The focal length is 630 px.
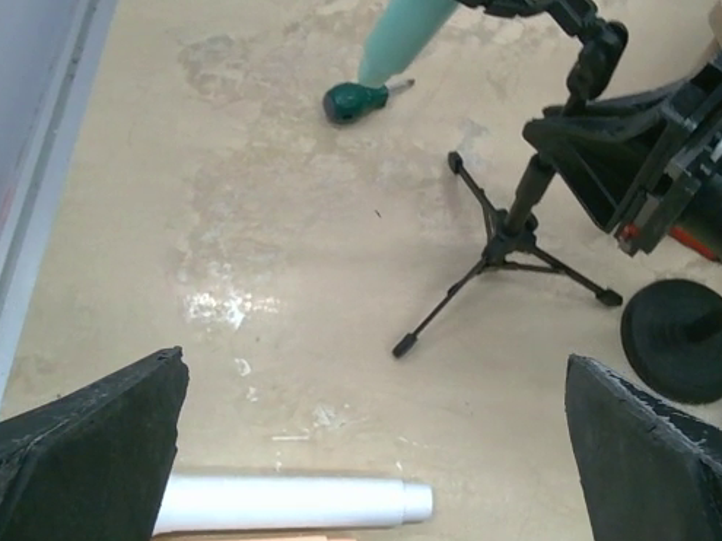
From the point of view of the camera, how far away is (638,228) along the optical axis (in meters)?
0.301

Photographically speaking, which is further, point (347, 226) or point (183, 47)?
point (183, 47)

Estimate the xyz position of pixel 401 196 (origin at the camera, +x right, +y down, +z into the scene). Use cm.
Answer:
(3.7, -6.6, 55.6)

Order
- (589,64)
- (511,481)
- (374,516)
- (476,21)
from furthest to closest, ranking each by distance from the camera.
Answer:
1. (476,21)
2. (511,481)
3. (374,516)
4. (589,64)

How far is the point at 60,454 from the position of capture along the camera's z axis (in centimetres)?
9.5

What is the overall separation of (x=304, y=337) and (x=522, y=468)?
0.638 feet

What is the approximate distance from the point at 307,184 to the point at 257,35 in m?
0.177

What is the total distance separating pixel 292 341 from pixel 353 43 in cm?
31.4

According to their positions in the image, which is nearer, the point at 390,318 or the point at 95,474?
the point at 95,474

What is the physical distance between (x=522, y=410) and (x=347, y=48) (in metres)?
0.383

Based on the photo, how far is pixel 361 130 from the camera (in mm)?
582

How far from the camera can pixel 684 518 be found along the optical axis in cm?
8.3

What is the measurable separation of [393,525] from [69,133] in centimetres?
42.8

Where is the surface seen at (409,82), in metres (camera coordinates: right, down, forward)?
(0.048, -0.183, 0.605)

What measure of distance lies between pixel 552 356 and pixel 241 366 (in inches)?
9.72

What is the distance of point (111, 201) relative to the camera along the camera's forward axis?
534 mm

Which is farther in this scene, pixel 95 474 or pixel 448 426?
pixel 448 426

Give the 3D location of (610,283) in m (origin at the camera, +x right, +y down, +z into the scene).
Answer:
(0.219, 0.012, 0.534)

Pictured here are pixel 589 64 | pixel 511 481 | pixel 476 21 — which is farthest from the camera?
pixel 476 21

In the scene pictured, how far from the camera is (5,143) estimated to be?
0.567m

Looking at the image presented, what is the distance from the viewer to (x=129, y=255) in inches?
20.28

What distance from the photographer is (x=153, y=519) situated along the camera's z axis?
13.1cm

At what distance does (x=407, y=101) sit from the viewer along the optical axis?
598 mm
